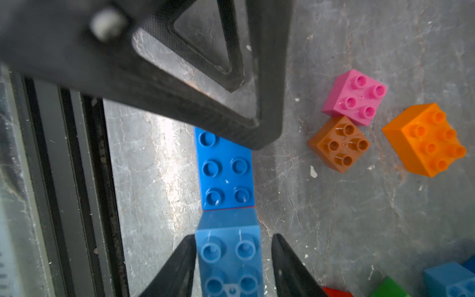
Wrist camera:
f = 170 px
Suppose the picture is rotated 270 degrees clockwise. Is the pink brick seen at (357, 94) then in the top or bottom half? Answer in JSON. Answer: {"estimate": "top"}
If the gripper and the orange brick seen at (421, 135) were listed in the camera's left-to-right order, would the orange brick seen at (421, 135) come first? Answer in JSON. Answer: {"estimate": "no"}
Suppose the orange brick seen at (421, 135) gets flicked horizontally so it crosses the whole picture before leaving. Does it go left or right? Answer in JSON. Answer: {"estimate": "left"}
